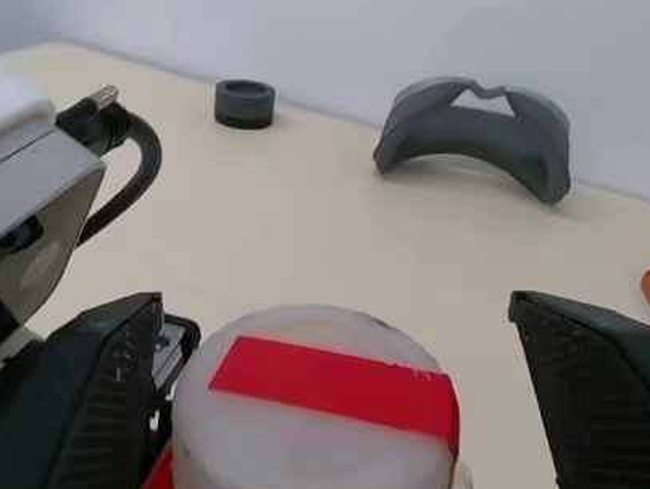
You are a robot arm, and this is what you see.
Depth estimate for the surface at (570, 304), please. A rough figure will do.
9 cm

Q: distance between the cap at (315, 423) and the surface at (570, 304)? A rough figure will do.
4 cm

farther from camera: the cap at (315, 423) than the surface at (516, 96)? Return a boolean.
false

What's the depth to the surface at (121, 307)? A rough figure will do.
9 cm

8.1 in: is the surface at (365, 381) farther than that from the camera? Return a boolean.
false

